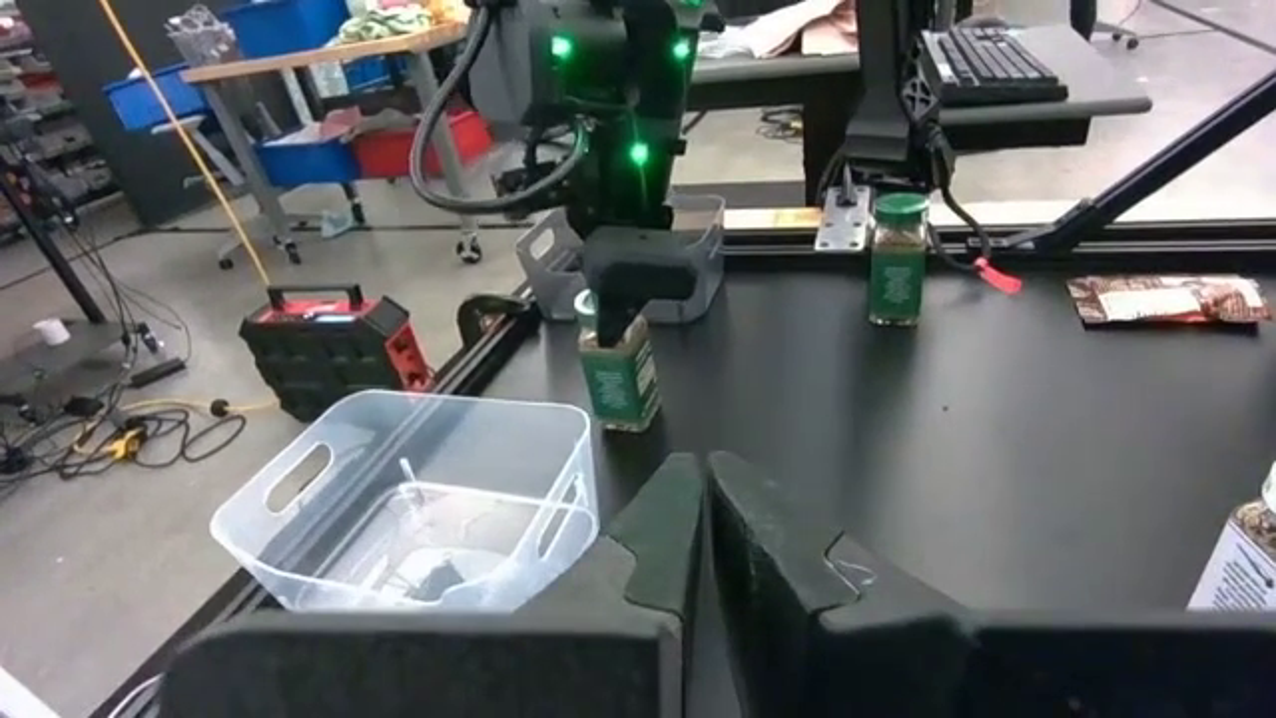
To get the green-lidded jar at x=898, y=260 more centred, should the arm rotate the camera a bit left? -> no
Could the gripper sweep through the whole right half of the photo and hit the green-lidded jar? -> yes
In a horizontally flipped print of this photo, which half, left or right, should you tell a friend to check for the box at x=419, y=509? -> right
